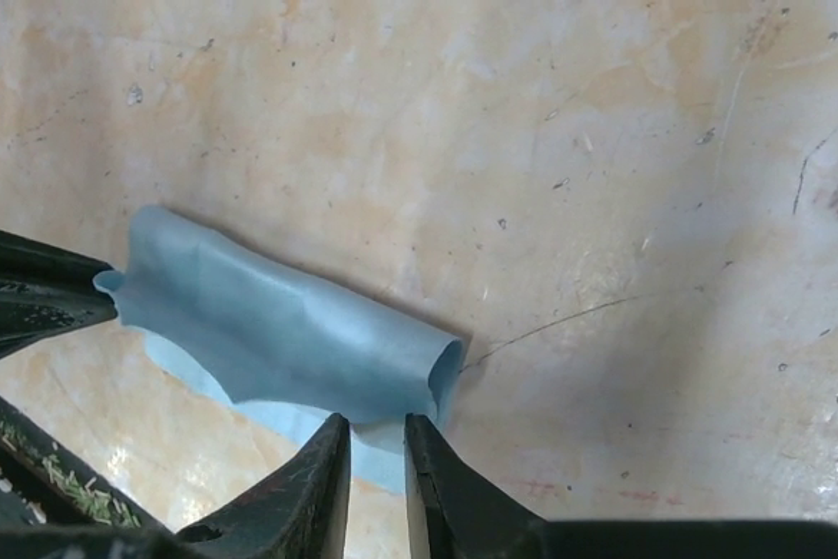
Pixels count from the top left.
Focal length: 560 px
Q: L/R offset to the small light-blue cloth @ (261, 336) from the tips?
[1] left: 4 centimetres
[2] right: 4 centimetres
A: [1]
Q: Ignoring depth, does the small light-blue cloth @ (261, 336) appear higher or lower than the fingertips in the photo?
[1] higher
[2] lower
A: [1]
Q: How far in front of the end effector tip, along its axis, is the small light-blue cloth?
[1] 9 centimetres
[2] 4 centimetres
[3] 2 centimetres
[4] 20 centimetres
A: [2]
